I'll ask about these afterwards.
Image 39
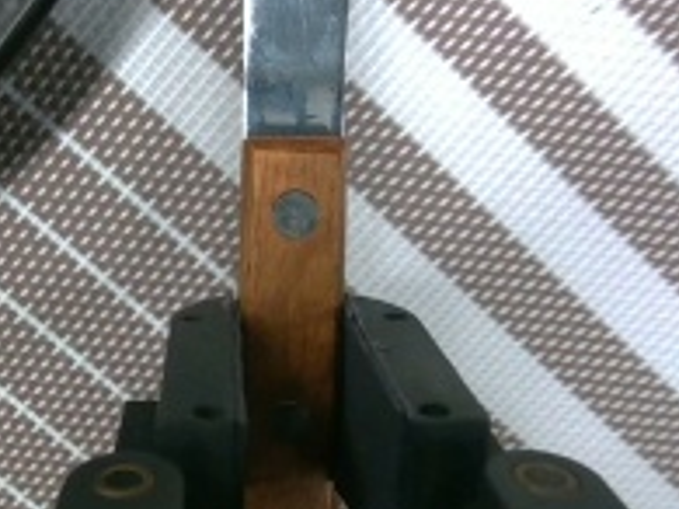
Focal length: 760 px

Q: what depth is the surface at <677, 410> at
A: Depth: 0.136 metres.
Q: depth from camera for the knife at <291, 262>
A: It's 0.092 metres away.
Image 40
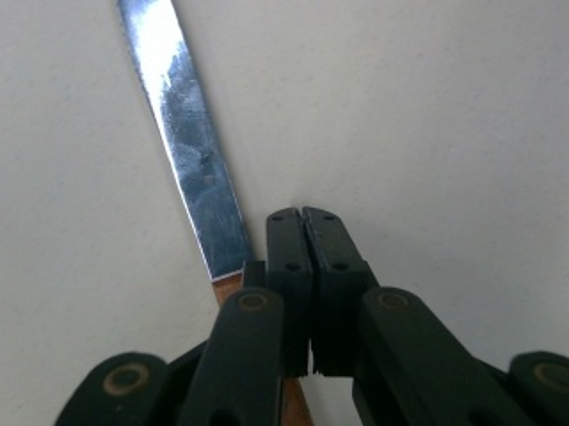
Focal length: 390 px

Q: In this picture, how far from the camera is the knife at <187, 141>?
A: Looks like 0.118 metres.
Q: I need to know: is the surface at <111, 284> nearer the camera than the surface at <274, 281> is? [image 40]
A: No
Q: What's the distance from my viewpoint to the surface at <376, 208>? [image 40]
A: Depth: 0.124 metres.
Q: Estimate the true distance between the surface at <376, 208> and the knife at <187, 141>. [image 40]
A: Roughly 0.063 metres.
